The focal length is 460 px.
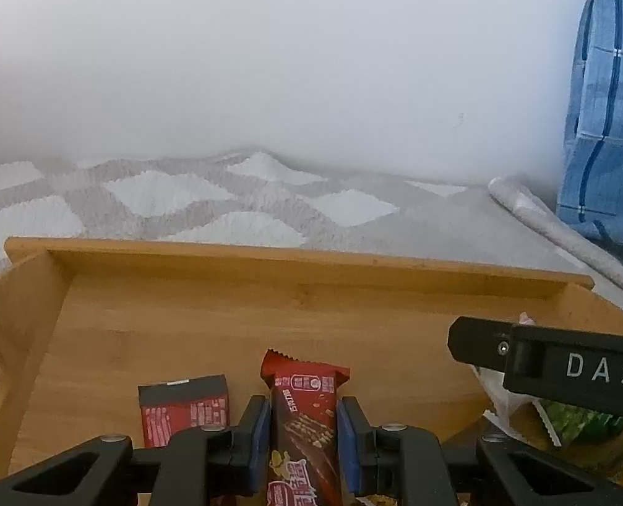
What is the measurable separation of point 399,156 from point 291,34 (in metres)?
0.182

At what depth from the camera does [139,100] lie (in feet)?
1.395

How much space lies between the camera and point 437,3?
410mm

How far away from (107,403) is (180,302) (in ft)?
0.227

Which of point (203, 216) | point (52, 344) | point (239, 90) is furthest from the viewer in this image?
point (239, 90)

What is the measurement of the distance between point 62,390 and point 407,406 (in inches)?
5.94

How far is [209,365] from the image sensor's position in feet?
0.640

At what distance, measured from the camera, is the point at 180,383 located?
0.579 ft

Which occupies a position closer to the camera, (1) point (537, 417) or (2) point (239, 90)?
(1) point (537, 417)

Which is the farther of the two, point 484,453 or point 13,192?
point 13,192

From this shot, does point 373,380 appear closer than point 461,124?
Yes

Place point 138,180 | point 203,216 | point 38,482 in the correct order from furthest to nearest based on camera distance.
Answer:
point 138,180 → point 203,216 → point 38,482

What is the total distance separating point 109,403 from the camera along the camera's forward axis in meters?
0.168

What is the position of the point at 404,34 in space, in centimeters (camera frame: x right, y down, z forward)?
(9.5, -22.5, 42.9)

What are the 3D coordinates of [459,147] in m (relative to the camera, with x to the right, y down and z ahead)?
(0.171, -0.125, 0.508)

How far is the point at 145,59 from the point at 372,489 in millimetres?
431

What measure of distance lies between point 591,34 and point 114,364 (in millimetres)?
537

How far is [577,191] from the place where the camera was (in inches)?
19.61

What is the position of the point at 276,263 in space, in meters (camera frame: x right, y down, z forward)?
(-0.018, 0.005, 0.241)

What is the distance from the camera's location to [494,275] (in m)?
0.268

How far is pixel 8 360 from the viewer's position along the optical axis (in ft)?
0.527

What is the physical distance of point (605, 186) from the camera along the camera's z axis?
1.573 feet

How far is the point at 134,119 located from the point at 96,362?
1.059 ft
